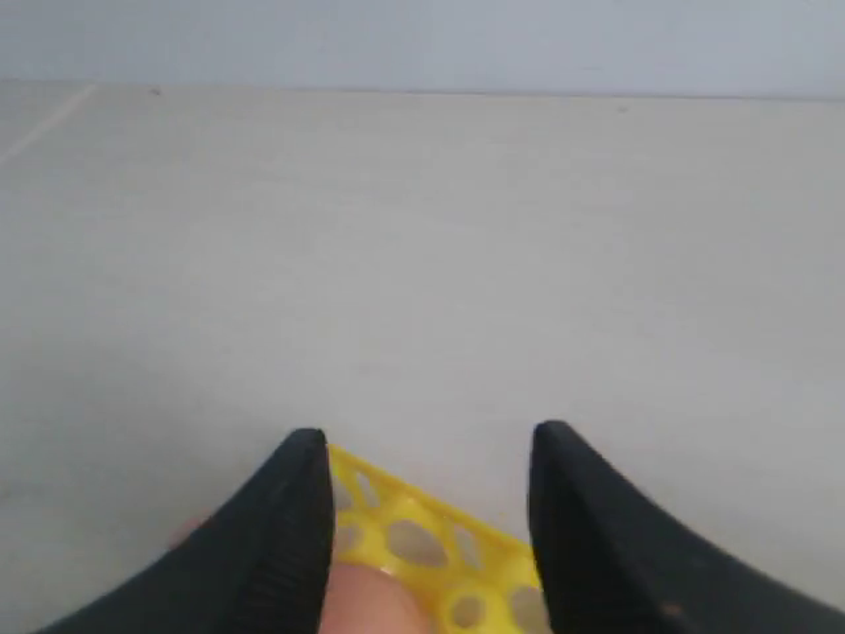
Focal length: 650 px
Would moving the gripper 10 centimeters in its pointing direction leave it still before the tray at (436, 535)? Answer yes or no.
No
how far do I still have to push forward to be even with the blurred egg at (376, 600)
3.4 centimeters
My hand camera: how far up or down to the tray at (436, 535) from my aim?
Down: 8.2 centimeters
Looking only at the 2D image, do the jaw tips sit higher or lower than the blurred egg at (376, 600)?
Higher
